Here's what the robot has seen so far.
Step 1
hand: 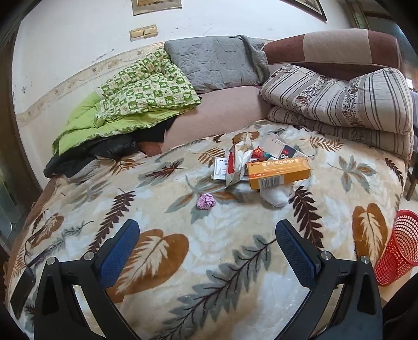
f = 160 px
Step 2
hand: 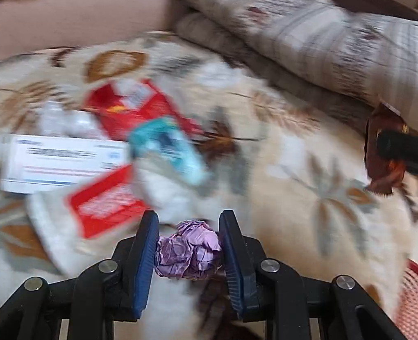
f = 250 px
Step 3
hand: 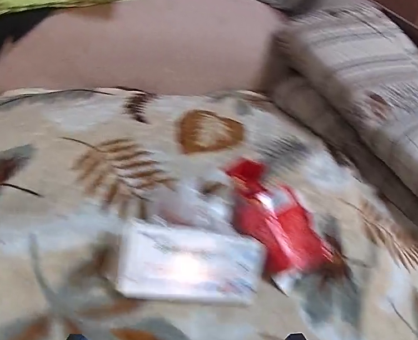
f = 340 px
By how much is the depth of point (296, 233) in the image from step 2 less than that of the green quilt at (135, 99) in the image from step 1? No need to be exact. 34 cm
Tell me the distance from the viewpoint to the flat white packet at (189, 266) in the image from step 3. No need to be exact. 25 cm
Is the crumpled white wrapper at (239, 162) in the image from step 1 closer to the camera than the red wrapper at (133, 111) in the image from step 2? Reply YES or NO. NO
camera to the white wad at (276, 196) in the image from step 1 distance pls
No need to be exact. 25 cm
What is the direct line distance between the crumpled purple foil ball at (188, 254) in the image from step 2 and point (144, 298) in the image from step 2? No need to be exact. 3 cm
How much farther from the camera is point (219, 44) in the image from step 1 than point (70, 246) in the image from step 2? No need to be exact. 55 cm
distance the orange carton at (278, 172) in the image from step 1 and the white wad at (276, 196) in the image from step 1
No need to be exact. 4 cm
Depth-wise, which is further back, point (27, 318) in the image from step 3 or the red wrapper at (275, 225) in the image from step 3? the red wrapper at (275, 225) in the image from step 3
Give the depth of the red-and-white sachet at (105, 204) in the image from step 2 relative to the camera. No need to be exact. 17 cm
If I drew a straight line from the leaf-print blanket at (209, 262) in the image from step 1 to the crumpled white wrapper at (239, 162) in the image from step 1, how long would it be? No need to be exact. 19 cm
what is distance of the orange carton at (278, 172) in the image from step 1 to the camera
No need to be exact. 24 cm
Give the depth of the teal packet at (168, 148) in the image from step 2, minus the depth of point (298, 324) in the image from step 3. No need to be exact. -4 cm
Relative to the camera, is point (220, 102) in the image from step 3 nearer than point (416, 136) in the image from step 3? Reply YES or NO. NO
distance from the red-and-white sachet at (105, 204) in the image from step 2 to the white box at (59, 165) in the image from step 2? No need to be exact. 6 cm
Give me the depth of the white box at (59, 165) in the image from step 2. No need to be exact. 19 cm
